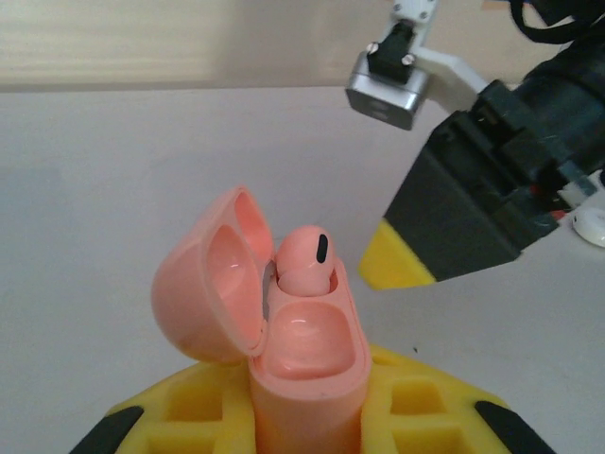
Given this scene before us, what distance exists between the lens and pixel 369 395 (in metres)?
0.063

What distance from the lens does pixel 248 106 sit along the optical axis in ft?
1.582

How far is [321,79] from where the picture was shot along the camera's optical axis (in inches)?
23.23

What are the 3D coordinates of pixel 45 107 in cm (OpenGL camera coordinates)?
(-29.1, 13.5, -41.6)

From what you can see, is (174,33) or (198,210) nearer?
(198,210)

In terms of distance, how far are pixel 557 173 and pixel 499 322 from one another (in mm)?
183

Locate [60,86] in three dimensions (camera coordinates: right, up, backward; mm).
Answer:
(-302, 175, -460)

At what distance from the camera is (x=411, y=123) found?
0.209 m

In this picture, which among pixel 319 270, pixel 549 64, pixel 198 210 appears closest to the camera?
pixel 319 270

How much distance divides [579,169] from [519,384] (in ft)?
0.582

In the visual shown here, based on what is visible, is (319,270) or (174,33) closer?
(319,270)

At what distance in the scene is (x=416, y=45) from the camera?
18.3 centimetres

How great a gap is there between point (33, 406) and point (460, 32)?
733mm

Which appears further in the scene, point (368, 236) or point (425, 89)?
point (368, 236)

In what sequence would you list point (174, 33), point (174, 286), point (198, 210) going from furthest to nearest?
point (174, 33) → point (198, 210) → point (174, 286)

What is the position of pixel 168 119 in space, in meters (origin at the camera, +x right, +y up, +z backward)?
(-0.158, 0.125, -0.435)

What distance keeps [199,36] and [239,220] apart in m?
0.477

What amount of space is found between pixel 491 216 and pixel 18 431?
25.8 centimetres

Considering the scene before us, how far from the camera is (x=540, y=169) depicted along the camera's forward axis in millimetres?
146

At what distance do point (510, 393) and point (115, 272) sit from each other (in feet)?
0.959

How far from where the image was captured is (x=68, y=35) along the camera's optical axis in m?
0.430

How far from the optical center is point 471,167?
0.530 ft

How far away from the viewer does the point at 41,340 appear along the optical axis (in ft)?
0.754
